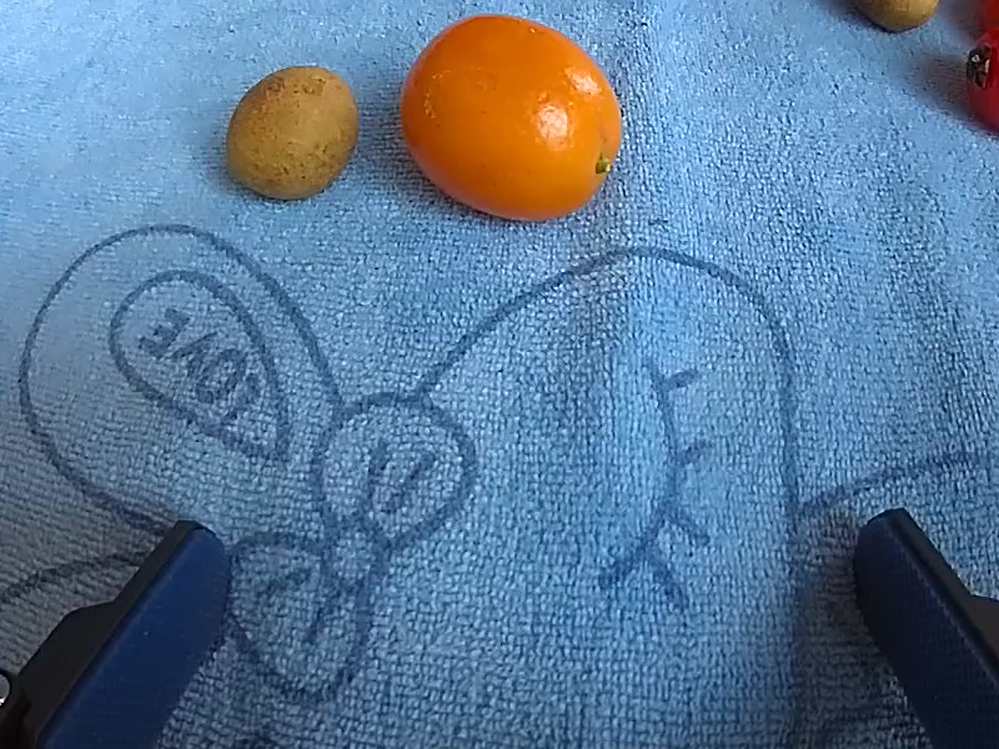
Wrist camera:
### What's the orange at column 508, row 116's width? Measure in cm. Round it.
Approx. 4 centimetres.

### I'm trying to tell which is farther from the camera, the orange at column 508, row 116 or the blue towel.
The orange.

